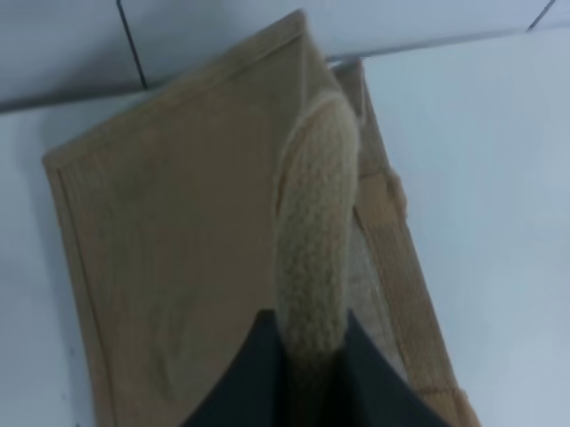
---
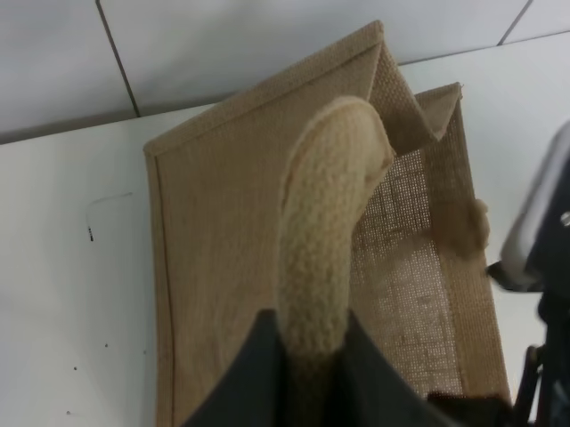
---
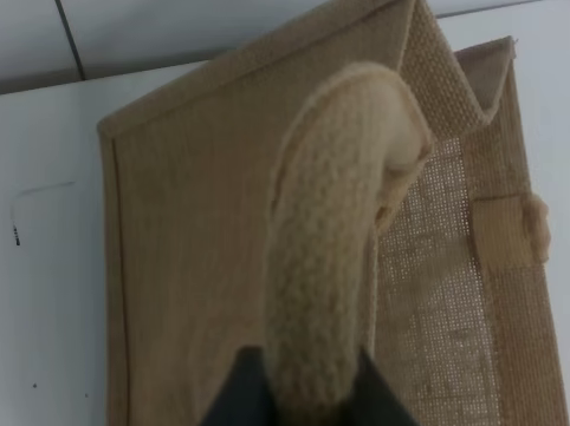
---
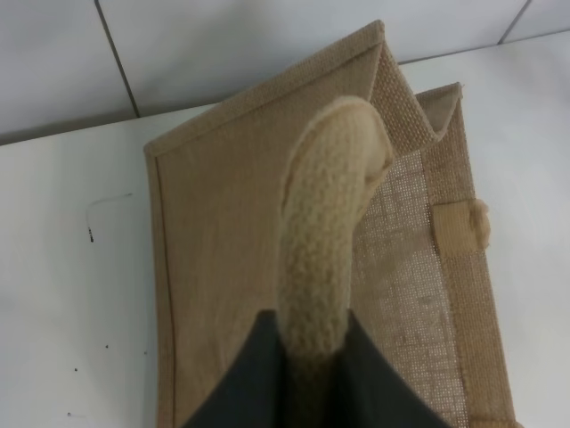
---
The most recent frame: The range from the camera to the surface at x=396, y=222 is forty-six centimetres.
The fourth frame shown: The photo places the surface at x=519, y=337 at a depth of fifty-two centimetres.
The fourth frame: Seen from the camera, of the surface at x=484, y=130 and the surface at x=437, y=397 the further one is the surface at x=484, y=130.
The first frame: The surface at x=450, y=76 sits fifty-four centimetres from the camera.
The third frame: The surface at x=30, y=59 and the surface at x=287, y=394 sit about forty-eight centimetres from each other.
